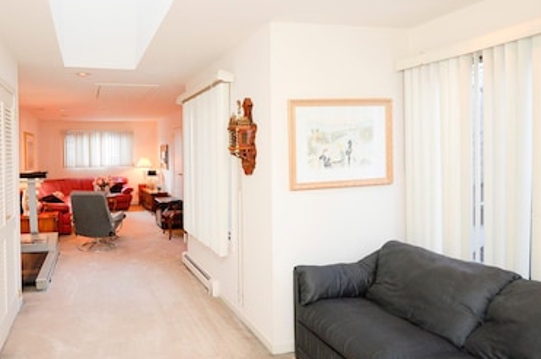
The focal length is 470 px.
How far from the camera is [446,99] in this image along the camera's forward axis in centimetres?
338

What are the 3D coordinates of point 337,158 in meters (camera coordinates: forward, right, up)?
(3.59, 0.49, 0.16)

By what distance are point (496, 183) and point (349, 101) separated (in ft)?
3.78

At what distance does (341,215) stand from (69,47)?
2824 millimetres

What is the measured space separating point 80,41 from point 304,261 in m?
2.79

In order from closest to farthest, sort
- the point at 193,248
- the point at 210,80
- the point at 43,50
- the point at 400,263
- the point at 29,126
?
the point at 400,263, the point at 43,50, the point at 210,80, the point at 193,248, the point at 29,126

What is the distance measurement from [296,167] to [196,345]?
5.08 feet

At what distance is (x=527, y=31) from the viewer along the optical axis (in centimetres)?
273

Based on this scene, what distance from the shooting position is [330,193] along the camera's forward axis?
11.8 ft

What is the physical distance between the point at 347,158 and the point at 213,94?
1474 mm

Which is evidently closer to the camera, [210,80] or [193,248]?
[210,80]

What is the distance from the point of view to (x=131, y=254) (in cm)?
666

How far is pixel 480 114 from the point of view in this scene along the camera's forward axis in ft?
10.4

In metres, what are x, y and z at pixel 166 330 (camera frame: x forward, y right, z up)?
(3.79, -0.86, -1.25)

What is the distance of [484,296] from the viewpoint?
2.59 meters

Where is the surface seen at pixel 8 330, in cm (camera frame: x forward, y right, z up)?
(355, -209, -120)

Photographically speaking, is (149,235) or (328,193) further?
(149,235)

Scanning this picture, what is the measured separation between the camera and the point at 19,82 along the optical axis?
544 centimetres

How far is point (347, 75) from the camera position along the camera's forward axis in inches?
142

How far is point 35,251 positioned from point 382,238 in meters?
4.63

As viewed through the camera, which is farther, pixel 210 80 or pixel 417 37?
pixel 210 80

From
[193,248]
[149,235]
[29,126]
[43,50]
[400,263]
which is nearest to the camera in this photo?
[400,263]

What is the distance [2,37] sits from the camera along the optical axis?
11.0 ft
